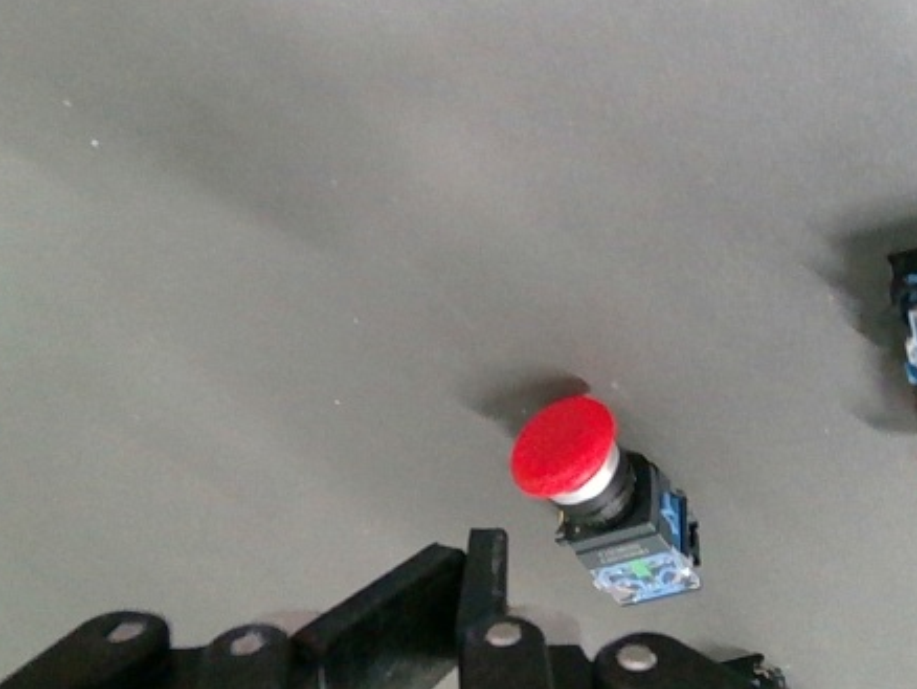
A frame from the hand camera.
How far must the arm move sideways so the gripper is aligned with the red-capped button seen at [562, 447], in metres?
0.026 metres to the right
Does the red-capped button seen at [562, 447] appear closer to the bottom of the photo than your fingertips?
No
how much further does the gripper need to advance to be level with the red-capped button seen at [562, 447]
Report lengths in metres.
Approx. 0.090 metres
